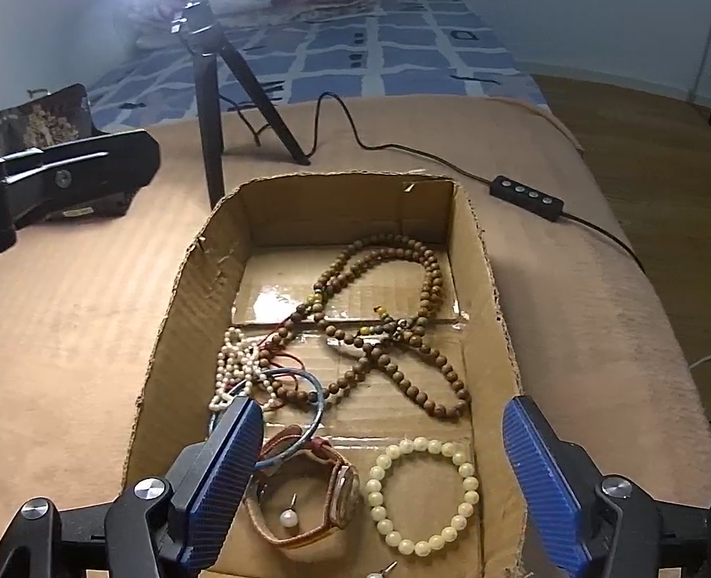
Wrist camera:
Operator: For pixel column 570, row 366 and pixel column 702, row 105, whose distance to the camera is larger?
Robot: pixel column 702, row 105
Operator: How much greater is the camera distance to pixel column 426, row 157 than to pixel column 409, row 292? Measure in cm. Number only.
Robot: 13.5
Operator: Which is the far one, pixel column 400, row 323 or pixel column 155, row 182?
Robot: pixel column 155, row 182
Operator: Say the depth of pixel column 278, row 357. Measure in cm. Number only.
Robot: 26.8
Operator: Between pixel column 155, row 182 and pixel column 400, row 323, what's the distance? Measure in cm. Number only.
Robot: 34.1
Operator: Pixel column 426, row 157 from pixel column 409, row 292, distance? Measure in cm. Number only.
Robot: 19.7
